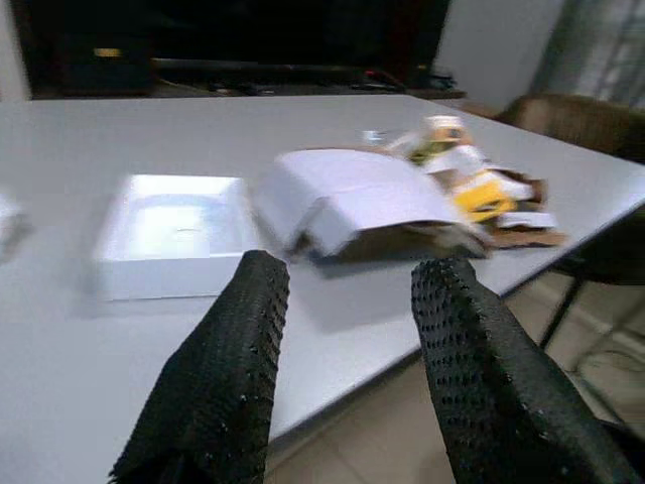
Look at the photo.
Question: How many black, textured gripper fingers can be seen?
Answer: Two fingers

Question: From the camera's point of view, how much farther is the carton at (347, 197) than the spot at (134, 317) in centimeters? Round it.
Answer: 5

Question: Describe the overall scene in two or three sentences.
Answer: A light-coloured table holds an open white box, a white and brown cardboard piece beside it, and a pile of mixed packaging with some yellow in it. Two dark, textured gripper fingers reach in from the bottom of the view. Behind the table are a large dark screen and a brown chair, and a tiled floor shows at the lower right.

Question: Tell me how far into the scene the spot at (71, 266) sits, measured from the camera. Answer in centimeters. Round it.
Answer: 29

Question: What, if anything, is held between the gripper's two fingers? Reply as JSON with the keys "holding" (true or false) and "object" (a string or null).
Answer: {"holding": false, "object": null}

